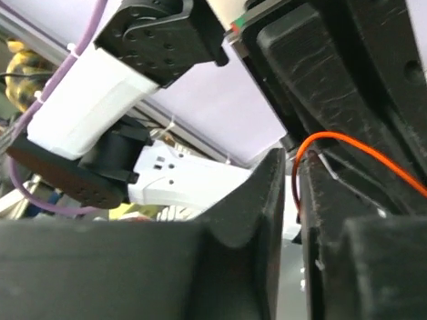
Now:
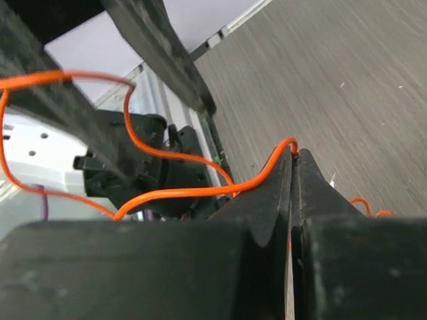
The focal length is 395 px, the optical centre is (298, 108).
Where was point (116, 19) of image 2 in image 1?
moved
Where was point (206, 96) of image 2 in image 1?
moved
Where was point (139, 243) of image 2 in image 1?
on the gripper
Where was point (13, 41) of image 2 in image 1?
moved
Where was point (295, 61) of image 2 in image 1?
out of view
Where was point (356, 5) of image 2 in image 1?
out of view
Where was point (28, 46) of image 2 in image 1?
moved
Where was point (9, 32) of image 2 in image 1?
moved
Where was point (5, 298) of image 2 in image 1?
on the gripper
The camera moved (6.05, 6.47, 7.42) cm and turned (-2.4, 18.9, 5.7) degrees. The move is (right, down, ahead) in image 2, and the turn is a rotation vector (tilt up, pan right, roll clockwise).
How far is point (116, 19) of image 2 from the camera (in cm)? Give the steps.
Match in image 1: it moved, so can't triangulate
Depth: about 13.6 cm
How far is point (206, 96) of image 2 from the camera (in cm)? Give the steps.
Match in image 1: it moved, so can't triangulate
Depth: about 12.3 cm
